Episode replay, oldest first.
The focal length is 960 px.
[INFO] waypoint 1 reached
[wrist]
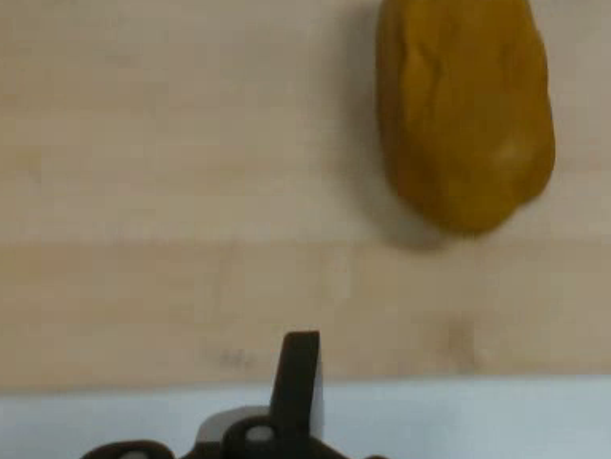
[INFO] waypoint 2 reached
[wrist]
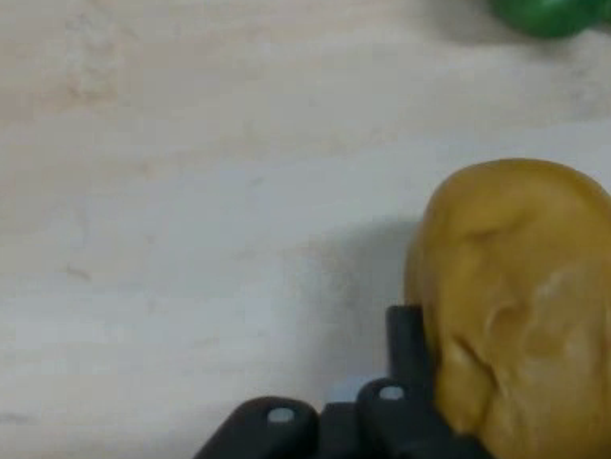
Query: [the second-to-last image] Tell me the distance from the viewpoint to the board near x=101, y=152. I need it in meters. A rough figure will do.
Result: Around 0.32m
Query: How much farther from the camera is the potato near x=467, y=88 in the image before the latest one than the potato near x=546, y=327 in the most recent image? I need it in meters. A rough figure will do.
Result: 0.11m
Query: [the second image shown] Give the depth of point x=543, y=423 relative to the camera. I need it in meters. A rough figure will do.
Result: Around 0.15m
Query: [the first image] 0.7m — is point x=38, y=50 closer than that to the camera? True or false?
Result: True
